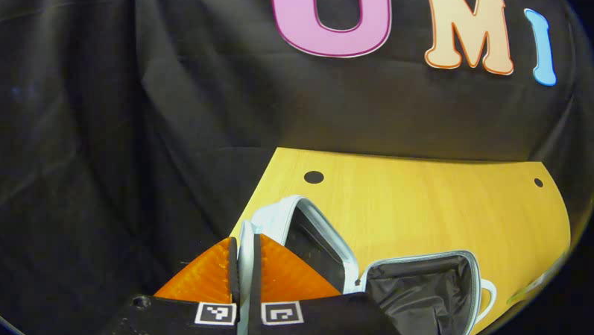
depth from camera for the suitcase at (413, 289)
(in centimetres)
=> 34 centimetres
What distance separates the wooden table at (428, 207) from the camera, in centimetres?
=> 53 centimetres
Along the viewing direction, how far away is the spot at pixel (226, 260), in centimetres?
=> 11 centimetres
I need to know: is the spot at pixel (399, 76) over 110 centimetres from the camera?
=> no
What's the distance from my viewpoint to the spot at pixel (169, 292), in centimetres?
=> 8 centimetres
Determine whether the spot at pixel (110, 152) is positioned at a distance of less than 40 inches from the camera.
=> yes
